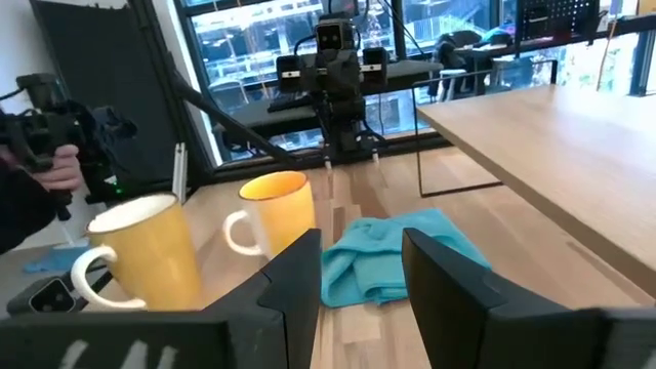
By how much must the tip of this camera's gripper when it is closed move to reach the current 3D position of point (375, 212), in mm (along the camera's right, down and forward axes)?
(55, 23, 412)

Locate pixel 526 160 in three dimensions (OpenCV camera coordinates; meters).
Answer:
(0.142, -0.019, 0.244)

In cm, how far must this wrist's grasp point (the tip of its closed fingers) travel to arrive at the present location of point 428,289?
3.0

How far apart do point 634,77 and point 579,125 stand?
4.42 meters

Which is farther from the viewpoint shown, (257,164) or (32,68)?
(32,68)

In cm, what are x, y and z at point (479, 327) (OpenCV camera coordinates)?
(2.7, 2.6, 6.1)

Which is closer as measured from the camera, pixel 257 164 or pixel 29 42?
pixel 257 164

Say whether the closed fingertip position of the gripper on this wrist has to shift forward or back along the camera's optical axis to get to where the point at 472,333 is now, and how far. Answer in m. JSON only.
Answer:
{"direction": "back", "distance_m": 0.046}

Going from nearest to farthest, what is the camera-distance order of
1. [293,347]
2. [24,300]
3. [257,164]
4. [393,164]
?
[293,347] → [24,300] → [393,164] → [257,164]

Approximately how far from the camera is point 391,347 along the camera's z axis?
28.5 centimetres

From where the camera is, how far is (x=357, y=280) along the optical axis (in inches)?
14.15

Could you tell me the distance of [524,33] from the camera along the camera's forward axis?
6.812 ft

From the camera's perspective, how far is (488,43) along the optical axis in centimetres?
243.8

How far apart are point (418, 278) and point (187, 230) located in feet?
1.16

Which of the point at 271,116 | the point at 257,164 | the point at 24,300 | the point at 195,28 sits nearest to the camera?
the point at 24,300

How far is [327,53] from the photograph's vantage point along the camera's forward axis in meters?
0.56

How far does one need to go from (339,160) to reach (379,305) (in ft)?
1.53

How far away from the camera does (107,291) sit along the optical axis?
442mm

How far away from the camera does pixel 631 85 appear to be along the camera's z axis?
3472 millimetres

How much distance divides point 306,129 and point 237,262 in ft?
2.48

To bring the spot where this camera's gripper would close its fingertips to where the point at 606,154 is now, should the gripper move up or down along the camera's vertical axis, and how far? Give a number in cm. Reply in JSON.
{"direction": "up", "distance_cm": 4.1}

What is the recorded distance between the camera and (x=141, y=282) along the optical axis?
34.9 centimetres

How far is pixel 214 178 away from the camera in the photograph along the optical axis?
79.5 cm

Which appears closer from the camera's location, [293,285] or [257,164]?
[293,285]

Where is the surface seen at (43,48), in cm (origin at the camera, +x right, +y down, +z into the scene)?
(-199.3, -94.3, 226.5)

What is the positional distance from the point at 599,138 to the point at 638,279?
16.1cm

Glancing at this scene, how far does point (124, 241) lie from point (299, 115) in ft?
2.84
